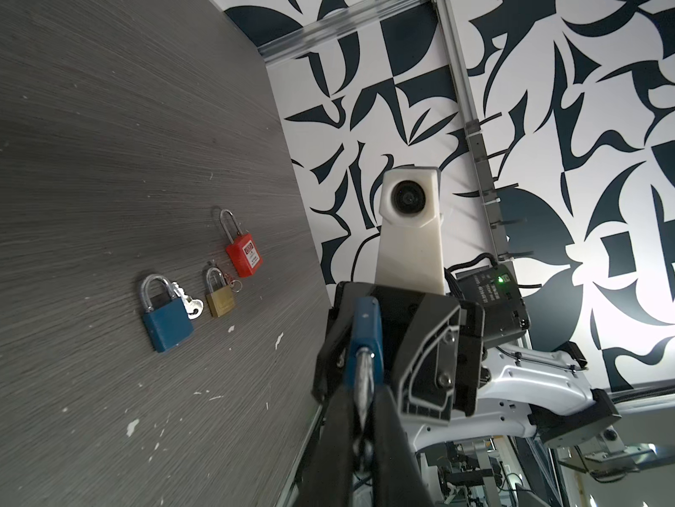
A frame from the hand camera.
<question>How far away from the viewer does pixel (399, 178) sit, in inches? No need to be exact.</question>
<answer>Somewhere near 7 inches.</answer>
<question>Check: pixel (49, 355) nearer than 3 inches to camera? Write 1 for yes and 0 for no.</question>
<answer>0</answer>
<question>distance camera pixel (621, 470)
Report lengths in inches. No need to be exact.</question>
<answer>Around 21 inches.</answer>
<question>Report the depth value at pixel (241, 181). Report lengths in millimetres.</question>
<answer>About 469 millimetres.</answer>
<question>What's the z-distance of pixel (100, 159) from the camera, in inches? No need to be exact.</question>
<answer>Looks like 10 inches.</answer>
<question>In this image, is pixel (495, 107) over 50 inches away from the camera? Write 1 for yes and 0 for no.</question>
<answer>0</answer>
